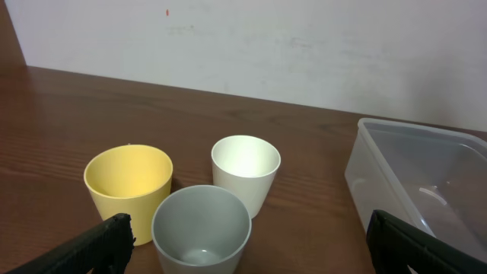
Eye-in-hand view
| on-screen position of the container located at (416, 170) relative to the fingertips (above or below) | above |
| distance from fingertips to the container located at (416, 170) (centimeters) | 39.4 |
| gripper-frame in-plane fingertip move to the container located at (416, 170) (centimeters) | 26.7 to the right / 14.3 down |
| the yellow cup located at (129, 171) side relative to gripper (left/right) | left |
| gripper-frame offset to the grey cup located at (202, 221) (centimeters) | 4.2 to the left / 10.6 down / 10.9 forward |
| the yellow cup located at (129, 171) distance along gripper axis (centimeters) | 15.4 |
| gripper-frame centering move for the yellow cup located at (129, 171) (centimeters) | 12.6 to the left / 7.9 down |
